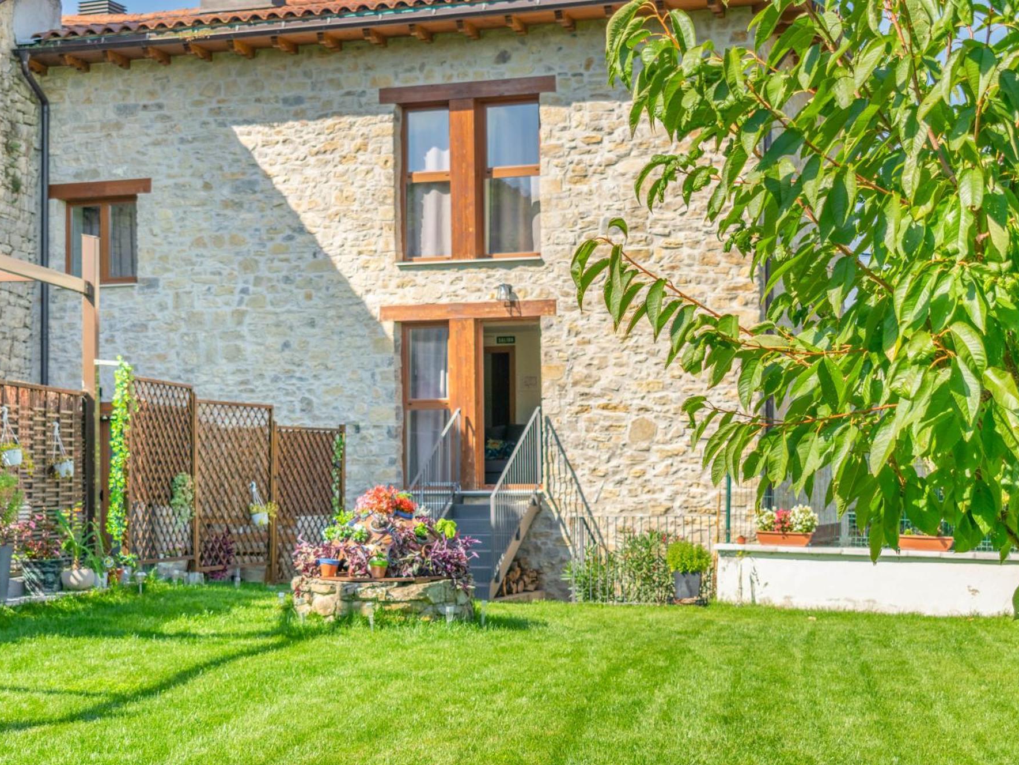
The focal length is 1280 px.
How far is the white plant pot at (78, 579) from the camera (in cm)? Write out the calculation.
Edges: (61, 580), (96, 578)
Actual span ~ 27.9 cm
Span in pixels = sqrt((96 - 61)**2 + (580 - 578)**2) = 35 px
Distance from the camera = focal length * actual span / span in pixels = 1280 * 27.9 / 35 = 1020.3 cm
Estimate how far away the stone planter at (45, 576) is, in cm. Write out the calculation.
Edges: (21, 569), (63, 569)
Actual span ~ 32.0 cm
Span in pixels = 63 - 21 = 42 px
Distance from the camera = focal length * actual span / span in pixels = 1280 * 32.0 / 42 = 975.2 cm
